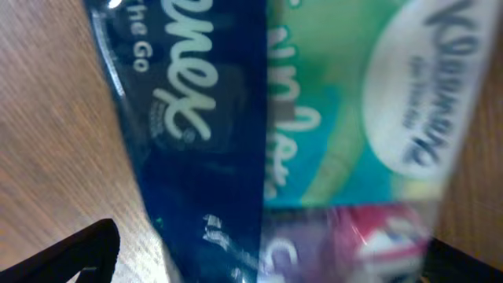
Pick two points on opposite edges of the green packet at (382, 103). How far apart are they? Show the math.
Actual size ≈ 8.5 cm
Edges: (269, 103), (474, 103)
Apparent size = 474 - 269 = 205 px
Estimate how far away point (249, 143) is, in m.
0.108
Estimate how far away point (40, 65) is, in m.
0.097
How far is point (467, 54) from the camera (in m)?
0.098
